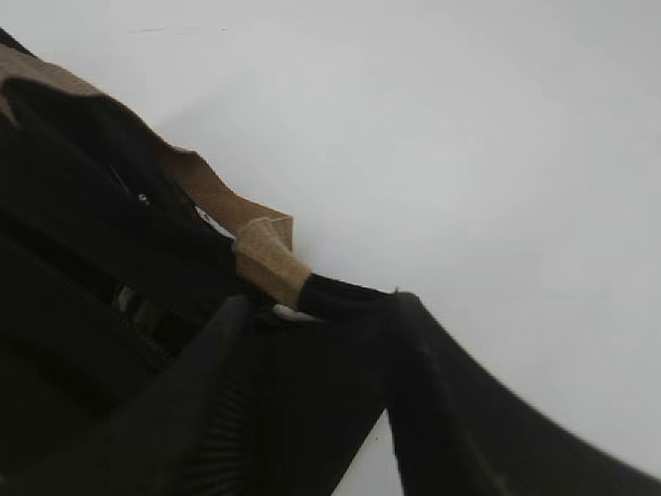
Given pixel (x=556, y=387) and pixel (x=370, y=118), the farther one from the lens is pixel (x=370, y=118).
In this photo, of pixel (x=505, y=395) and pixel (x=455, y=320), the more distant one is pixel (x=455, y=320).
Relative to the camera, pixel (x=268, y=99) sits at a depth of 38.9cm.
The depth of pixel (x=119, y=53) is 39.4cm.
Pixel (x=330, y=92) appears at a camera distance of 39.4cm.
